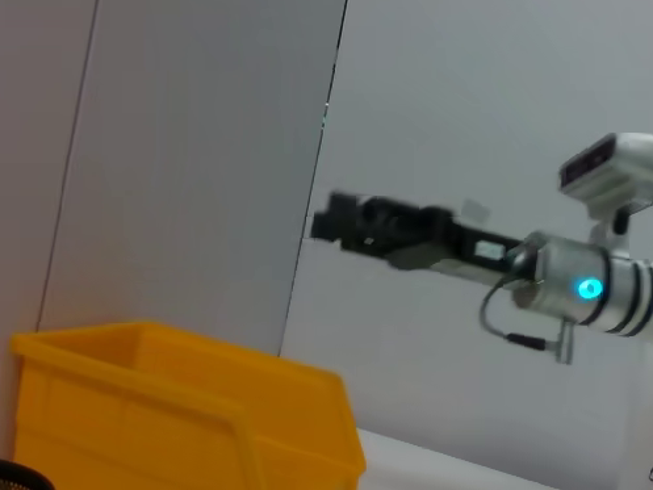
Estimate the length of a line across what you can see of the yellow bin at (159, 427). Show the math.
Physical span ≈ 22.9 cm
Opposite edges: (17, 426), (354, 426)
Span in the image = 354 - 17 = 337 px
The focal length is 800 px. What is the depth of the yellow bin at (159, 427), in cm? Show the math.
Distance = focal length × physical span / span in the image = 800 × 22.9 / 337 = 54.4 cm
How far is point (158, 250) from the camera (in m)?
0.679
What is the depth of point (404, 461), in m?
0.806
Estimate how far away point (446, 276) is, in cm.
89.2
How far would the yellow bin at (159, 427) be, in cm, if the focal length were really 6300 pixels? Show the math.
Distance = focal length × physical span / span in the image = 6300 × 22.9 / 337 = 428.1 cm
